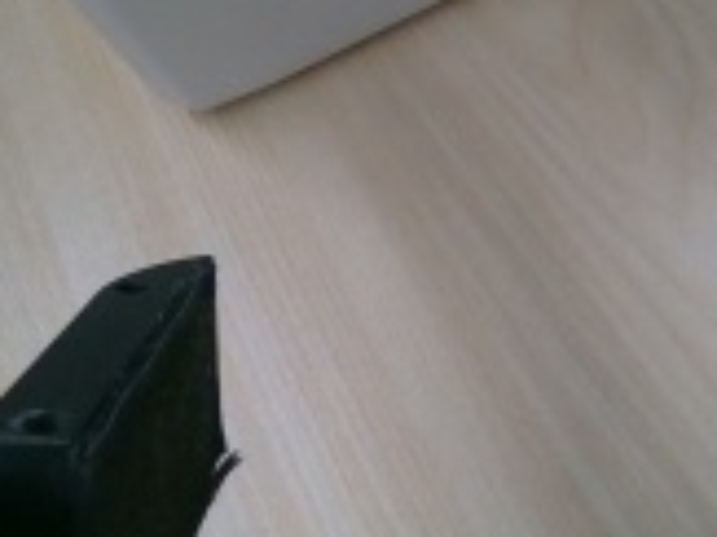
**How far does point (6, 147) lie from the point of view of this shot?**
25.1 cm.

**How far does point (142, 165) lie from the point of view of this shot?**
23.8 cm.

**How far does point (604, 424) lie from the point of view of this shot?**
18.7 cm.

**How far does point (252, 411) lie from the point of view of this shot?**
20.7 cm.

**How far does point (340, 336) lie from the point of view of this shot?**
20.9 cm.

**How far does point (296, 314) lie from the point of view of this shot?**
21.3 cm.

